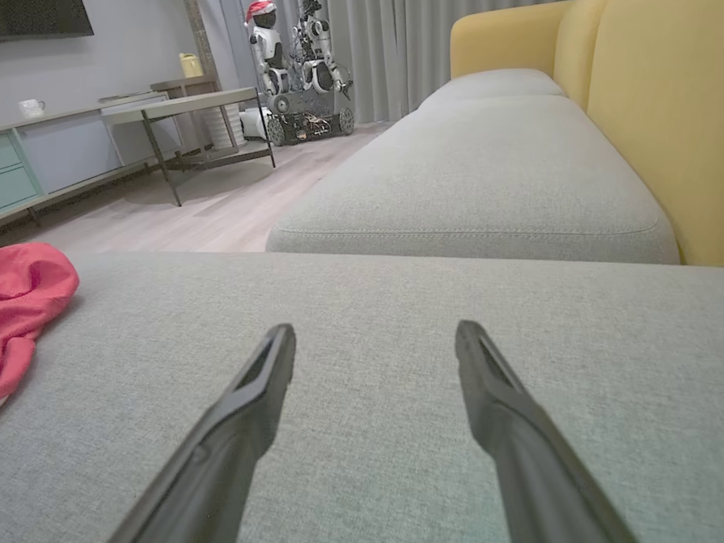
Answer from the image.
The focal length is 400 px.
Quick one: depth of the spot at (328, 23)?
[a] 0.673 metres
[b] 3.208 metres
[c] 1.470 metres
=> [b]
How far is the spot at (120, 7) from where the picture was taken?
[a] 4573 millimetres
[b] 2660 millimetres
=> [b]
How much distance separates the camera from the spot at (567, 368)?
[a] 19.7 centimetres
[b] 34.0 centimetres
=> [a]
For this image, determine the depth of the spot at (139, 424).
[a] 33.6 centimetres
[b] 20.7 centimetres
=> [b]
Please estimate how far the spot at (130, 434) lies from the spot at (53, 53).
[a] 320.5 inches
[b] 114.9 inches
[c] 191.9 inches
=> [b]
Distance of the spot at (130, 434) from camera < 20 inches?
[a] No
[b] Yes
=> [b]
